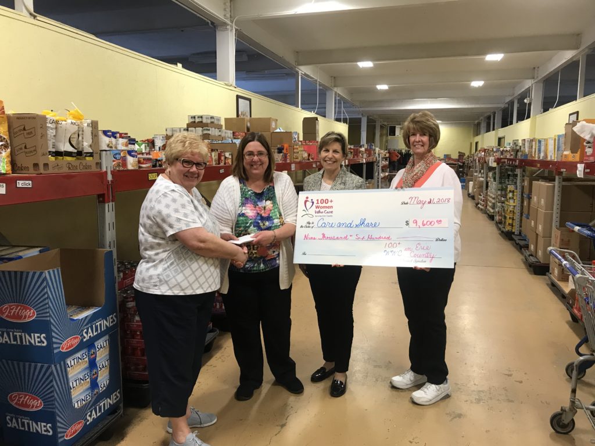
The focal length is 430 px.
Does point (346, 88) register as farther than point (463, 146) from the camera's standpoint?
No

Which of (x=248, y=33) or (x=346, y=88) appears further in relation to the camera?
(x=346, y=88)

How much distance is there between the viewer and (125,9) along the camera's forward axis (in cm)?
619

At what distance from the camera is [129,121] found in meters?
3.58

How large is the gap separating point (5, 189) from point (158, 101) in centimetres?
261

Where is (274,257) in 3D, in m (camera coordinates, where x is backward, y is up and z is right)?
(-2.39, -0.19, -0.13)

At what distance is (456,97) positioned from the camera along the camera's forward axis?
558 inches

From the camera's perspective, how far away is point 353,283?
99.1 inches

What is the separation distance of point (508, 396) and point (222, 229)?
6.70ft

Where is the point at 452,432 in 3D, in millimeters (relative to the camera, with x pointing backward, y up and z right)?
(-2311, -1134, 836)

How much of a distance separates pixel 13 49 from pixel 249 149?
1.56m

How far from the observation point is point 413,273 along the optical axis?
7.93 ft

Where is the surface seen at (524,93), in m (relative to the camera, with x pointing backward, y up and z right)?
(-12.90, 3.90, 6.86)

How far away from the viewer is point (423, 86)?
13.0 metres

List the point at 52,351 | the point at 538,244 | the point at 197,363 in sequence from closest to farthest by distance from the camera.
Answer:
1. the point at 52,351
2. the point at 197,363
3. the point at 538,244

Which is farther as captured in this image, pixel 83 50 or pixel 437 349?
pixel 83 50

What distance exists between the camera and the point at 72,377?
194 centimetres

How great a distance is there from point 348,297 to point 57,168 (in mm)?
1651

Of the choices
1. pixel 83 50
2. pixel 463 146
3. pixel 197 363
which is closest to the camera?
pixel 197 363

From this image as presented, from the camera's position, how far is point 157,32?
7352 mm

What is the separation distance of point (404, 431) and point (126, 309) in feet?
5.63

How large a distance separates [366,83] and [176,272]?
10.5 m

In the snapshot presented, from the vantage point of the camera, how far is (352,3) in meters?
5.09
